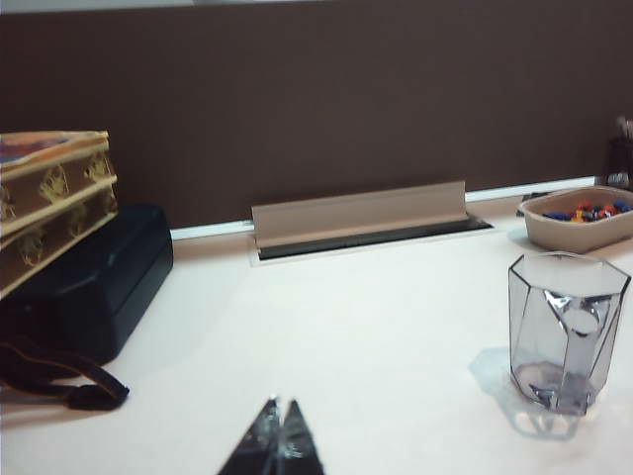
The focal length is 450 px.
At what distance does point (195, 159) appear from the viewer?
2.282ft

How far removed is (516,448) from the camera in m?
0.313

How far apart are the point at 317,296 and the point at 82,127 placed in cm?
42.5

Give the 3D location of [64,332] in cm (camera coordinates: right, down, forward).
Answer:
(-23.0, 8.3, 40.0)

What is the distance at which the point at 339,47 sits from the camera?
26.66 inches

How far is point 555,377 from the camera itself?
318 mm

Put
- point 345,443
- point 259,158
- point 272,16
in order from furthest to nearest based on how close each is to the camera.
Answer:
1. point 259,158
2. point 272,16
3. point 345,443

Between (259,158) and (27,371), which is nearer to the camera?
(27,371)

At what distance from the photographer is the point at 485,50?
0.726m

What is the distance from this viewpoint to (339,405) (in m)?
0.363

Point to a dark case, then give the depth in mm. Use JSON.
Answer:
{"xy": [94, 287], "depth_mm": 412}

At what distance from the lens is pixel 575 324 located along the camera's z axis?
28.9cm

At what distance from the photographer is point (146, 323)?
0.501 meters

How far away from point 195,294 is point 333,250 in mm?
208

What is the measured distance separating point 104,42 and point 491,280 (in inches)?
23.49

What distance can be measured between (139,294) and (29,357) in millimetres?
141

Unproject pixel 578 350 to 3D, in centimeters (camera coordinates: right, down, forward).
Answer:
(16.2, 7.2, 28.9)

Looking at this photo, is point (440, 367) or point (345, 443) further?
point (440, 367)
